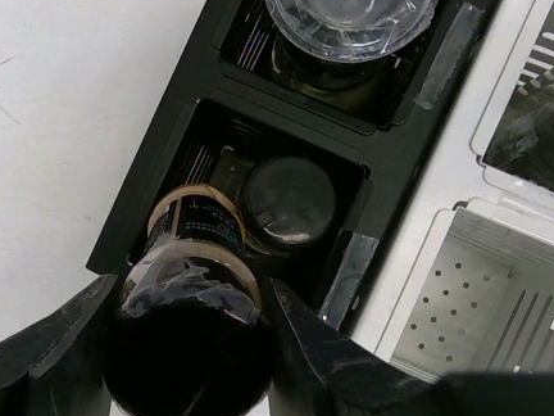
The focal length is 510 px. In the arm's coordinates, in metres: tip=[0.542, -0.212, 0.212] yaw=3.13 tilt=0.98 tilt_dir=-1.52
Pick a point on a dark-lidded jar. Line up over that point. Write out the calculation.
Dark-lidded jar: at (187, 342)
Where the gripper would land: (192, 288)
Offset right in the image ≈ 0.004 m
Offset up in the image ≈ -0.011 m
Image right, in the arm's axes = (cos(yaw), sin(yaw)) = (cos(3.13), sin(3.13)) = (-1.000, 0.012)
Image up, in the arm's axes = (-sin(yaw), cos(yaw)) = (-0.012, -1.000)
Move = offset right × image right + offset up × image up = 0.004 × (-1.000, 0.012) + (-0.011) × (-0.012, -1.000) = (-0.004, 0.011) m
Target = tip + move = (0.542, -0.212) + (-0.004, 0.011) = (0.538, -0.201) m
Distance to move = √((-0.004)² + 0.011²) = 0.012 m
Lined up to begin with (within 0.02 m)? 0.012 < 0.02, so yes
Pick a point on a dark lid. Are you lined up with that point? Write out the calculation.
Dark lid: at (287, 207)
Where the gripper would land: (192, 288)
Offset right in the image ≈ 0.032 m
Offset up in the image ≈ 0.031 m
Image right, in the arm's axes = (cos(yaw), sin(yaw)) = (cos(3.13), sin(3.13)) = (-1.000, 0.012)
Image up, in the arm's axes = (-sin(yaw), cos(yaw)) = (-0.012, -1.000)
Move = offset right × image right + offset up × image up = 0.032 × (-1.000, 0.012) + 0.031 × (-0.012, -1.000) = (-0.032, -0.031) m
Target = tip + move = (0.542, -0.212) + (-0.032, -0.031) = (0.510, -0.243) m
Distance to move = √((-0.032)² + (-0.031)²) = 0.045 m
Lined up (within 0.02 m)? 0.045 ≥ 0.02, so no
